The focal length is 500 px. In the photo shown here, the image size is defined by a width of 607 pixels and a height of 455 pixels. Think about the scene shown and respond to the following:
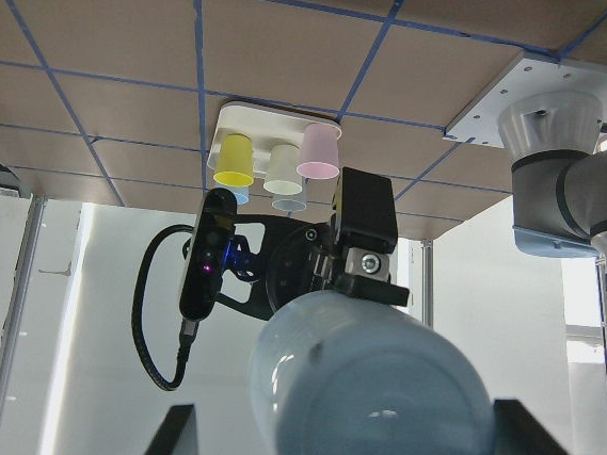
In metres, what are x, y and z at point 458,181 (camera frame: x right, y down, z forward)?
(0.346, -0.102, 1.110)

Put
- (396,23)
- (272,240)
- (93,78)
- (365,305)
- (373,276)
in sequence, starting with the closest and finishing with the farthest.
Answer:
(365,305), (373,276), (272,240), (396,23), (93,78)

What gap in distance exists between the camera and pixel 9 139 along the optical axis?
1048mm

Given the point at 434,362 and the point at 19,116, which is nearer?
the point at 434,362

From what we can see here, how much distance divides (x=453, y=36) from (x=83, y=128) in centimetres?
70.6

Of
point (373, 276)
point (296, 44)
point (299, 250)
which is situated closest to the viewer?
point (373, 276)

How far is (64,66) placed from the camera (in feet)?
2.531

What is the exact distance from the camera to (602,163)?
0.629 m

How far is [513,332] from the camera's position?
2.522m

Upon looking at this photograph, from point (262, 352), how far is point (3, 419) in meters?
1.366

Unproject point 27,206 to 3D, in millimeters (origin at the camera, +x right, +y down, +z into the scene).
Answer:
(-841, -65, 1512)

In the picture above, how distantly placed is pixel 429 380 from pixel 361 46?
62.2 cm

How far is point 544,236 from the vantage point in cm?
71.1

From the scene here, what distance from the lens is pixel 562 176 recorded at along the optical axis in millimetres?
689

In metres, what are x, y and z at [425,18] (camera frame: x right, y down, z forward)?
(0.151, -0.259, 0.619)

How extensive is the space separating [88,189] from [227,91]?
0.698 meters

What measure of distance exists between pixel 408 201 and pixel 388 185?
3.345 ft

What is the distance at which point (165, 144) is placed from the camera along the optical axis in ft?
3.344

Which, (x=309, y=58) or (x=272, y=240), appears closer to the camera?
(x=272, y=240)

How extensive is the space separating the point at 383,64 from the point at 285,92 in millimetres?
170

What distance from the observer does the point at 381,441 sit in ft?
0.416

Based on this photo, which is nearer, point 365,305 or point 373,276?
point 365,305

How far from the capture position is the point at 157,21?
656 mm
